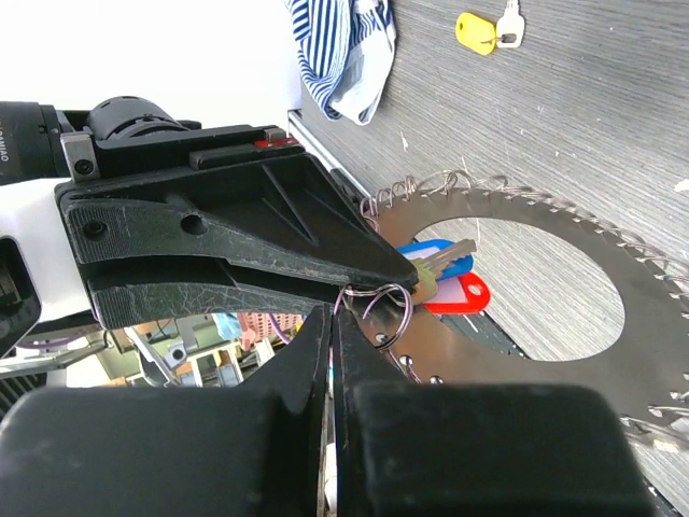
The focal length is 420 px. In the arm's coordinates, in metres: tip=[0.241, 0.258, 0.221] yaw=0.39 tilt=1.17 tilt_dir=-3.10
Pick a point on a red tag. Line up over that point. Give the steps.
Red tag: at (463, 295)
Where the gripper would land: (382, 299)
Error right in the image ≈ 0.003 m
Error up in the image ≈ -0.007 m
Image right, in the arm's axes = (cos(yaw), sin(yaw)) = (cos(0.39), sin(0.39)) = (0.925, 0.380)
Image up, in the arm's axes = (-sin(yaw), cos(yaw)) = (-0.380, 0.925)
Move = error right × image right + error up × image up = 0.003 × (0.925, 0.380) + (-0.007) × (-0.380, 0.925) = (0.005, -0.005) m
New position = tip + move = (0.241, 0.258) + (0.005, -0.005) = (0.246, 0.253) m
Length of the move = √(0.005² + (-0.005)²) = 0.007 m
Already lined up (within 0.02 m)? 0.007 < 0.02, so yes
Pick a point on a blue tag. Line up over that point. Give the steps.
Blue tag: at (415, 252)
Where the gripper would land: (382, 299)
Error right in the image ≈ -0.016 m (measured parallel to the ground, though from here the point appears right of the landing spot)
Error up in the image ≈ 0.006 m
Image right, in the arm's axes = (cos(yaw), sin(yaw)) = (cos(0.39), sin(0.39)) = (0.925, 0.380)
Image up, in the arm's axes = (-sin(yaw), cos(yaw)) = (-0.380, 0.925)
Move = error right × image right + error up × image up = -0.016 × (0.925, 0.380) + 0.006 × (-0.380, 0.925) = (-0.017, -0.001) m
New position = tip + move = (0.241, 0.258) + (-0.017, -0.001) = (0.224, 0.257) m
Length of the move = √((-0.017)² + (-0.001)²) = 0.017 m
Already lined up (within 0.02 m)? 0.017 < 0.02, so yes
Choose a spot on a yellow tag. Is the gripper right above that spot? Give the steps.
Yellow tag: at (475, 31)
Where the gripper would land: (382, 299)
Error right in the image ≈ -0.184 m (measured parallel to the ground, though from here the point appears right of the landing spot)
Error up in the image ≈ 0.075 m
Image right, in the arm's axes = (cos(yaw), sin(yaw)) = (cos(0.39), sin(0.39)) = (0.925, 0.380)
Image up, in the arm's axes = (-sin(yaw), cos(yaw)) = (-0.380, 0.925)
Move = error right × image right + error up × image up = -0.184 × (0.925, 0.380) + 0.075 × (-0.380, 0.925) = (-0.199, -0.001) m
New position = tip + move = (0.241, 0.258) + (-0.199, -0.001) = (0.042, 0.257) m
Length of the move = √((-0.199)² + (-0.001)²) = 0.199 m
Lined up (within 0.02 m)? 0.199 ≥ 0.02, so no
